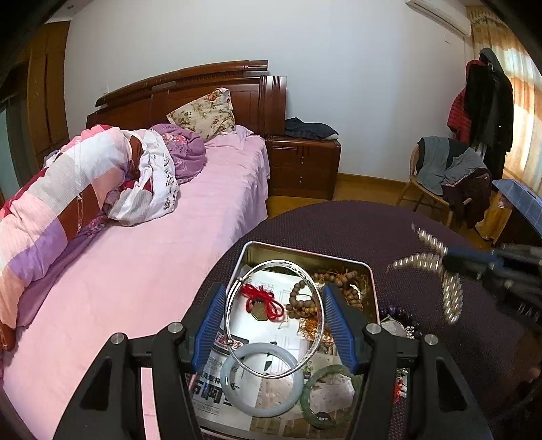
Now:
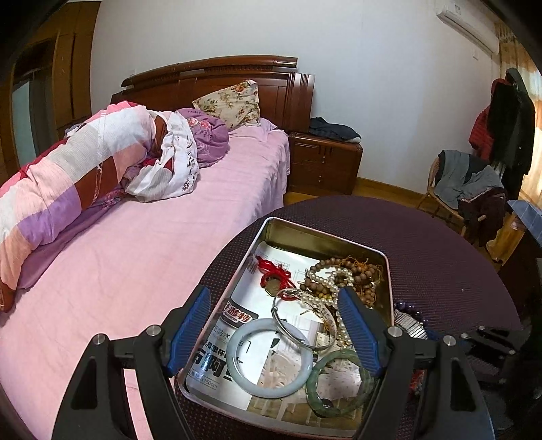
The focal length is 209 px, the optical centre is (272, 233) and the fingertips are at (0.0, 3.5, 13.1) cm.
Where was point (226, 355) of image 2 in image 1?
[222, 382]
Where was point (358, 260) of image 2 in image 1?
[341, 273]
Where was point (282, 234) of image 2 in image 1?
[263, 255]
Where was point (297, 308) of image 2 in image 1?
[285, 329]
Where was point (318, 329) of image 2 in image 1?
[307, 347]
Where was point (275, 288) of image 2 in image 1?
[261, 312]
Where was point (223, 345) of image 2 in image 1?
[218, 374]
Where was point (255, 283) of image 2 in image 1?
[241, 309]
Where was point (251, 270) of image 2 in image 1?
[236, 296]
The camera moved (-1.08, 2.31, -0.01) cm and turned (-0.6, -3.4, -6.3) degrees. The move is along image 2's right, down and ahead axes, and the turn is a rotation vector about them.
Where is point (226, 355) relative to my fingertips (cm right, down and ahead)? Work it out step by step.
Same point in image 1: (222, 382)
Lens distortion: too large to triangulate
Depth: about 14.4 cm
Right of the camera: about -3.7 cm
Down from the camera: about 9.8 cm
Offset = (right, down, depth) - fingertips = (-3.7, 9.8, 14.4) - (0.0, 3.5, 13.1) = (-3.7, 6.3, 1.3) cm
If I closed now, would that point be between the fingertips? no
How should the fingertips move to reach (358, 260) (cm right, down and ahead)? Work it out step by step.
Same point in image 1: (341, 273)
Lens distortion: small
Without the rotation = (341, 273) rotated by (0.6, 3.4, 6.3) degrees = (350, 280)
Parallax in y = 280 - 260 = 20 px
Pixels from centre = 280 - 233 = 47 px
Depth = (focal length * move down - pixels from centre * move ahead) / parallax = (209 * 2.31 - 47 * (-0.01)) / 20 = (482.79 - (-0.47)) / 20 = 483.26 / 20 = 24.2 cm
Right of the camera: about 10.5 cm
Down from the camera: about 3.3 cm
Offset = (right, down, depth) - fingertips = (10.5, 3.3, 24.2) - (0.0, 3.5, 13.1) = (10.5, -0.2, 11.1) cm
If I closed now, would that point be between the fingertips? no
